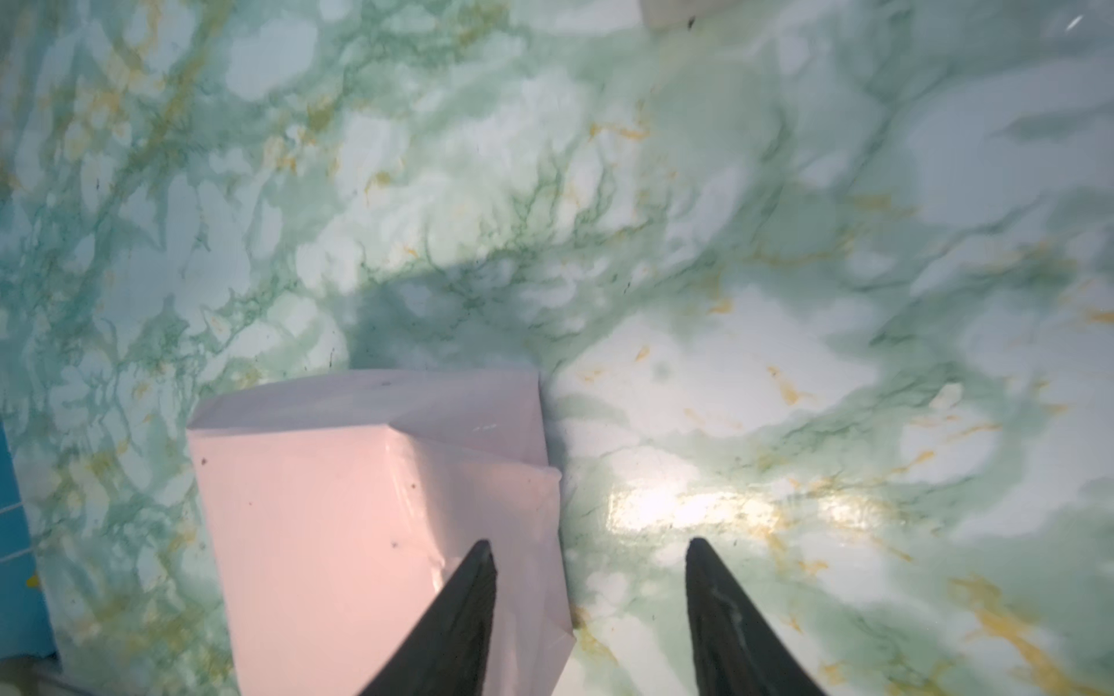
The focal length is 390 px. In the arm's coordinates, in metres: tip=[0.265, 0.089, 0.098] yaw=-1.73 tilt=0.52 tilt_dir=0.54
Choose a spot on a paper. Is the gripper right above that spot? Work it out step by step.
Paper: pixel (337, 512)
Spot straight below the gripper: (652, 440)
Gap right in the picture ≈ -0.093 m
Gap up in the picture ≈ -0.008 m
Picture right, in the arm's axes = (cos(yaw), sin(yaw)) = (cos(-1.73), sin(-1.73)) = (-0.159, -0.987)
Picture up, in the arm's axes = (-sin(yaw), cos(yaw)) = (0.987, -0.159)
Move = gap right × picture right + gap up × picture up = -0.093 × (-0.159, -0.987) + (-0.008) × (0.987, -0.159) = (0.007, 0.093) m
New position = tip + move = (0.265, 0.089) + (0.007, 0.093) = (0.272, 0.182) m
Distance to move = √(0.007² + 0.093²) = 0.093 m
Lined up (within 0.02 m)? 0.093 ≥ 0.02, so no
